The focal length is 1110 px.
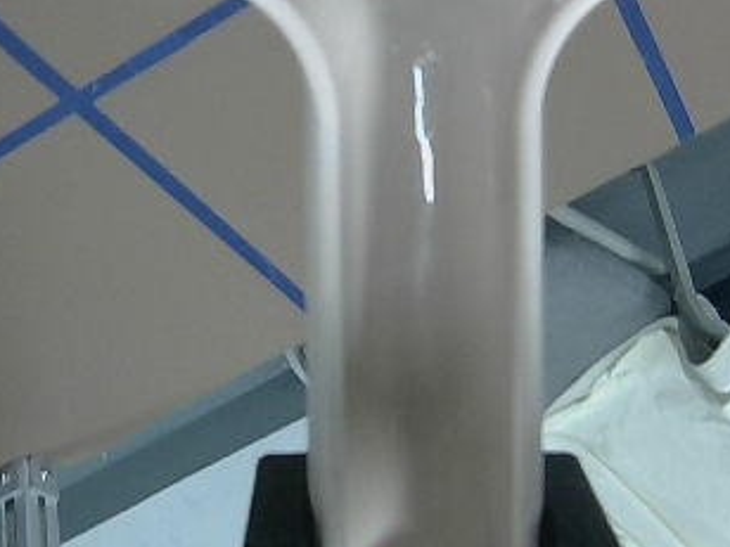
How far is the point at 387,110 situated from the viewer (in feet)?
0.48

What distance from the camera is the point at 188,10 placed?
18.70 inches

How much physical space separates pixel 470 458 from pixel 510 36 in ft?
0.18

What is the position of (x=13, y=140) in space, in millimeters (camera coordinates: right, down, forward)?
(-162, -61, 506)

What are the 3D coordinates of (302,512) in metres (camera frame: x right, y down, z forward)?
(-0.008, 0.029, 0.136)

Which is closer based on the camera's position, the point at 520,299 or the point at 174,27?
the point at 520,299

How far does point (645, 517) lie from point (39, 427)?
3.192ft

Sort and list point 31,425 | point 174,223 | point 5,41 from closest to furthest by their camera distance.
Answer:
1. point 5,41
2. point 174,223
3. point 31,425

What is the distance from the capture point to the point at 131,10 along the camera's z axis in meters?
0.47

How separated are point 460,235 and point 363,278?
0.045 ft

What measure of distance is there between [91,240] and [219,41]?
0.14 meters

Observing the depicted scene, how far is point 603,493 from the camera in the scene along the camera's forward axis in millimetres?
1496

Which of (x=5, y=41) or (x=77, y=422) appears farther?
(x=77, y=422)

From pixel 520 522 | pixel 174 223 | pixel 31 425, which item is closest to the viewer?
pixel 520 522

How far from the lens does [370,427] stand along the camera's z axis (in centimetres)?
14.4

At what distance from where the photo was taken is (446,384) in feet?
0.47

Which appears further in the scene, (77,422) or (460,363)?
(77,422)

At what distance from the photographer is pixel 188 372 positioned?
26.61 inches

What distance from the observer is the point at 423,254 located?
0.14m

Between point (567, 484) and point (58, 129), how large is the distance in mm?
411

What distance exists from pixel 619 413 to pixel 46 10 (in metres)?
1.17

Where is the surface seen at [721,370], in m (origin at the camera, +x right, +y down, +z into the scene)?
(0.395, 0.107, 1.239)

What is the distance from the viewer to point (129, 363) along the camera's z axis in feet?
2.14
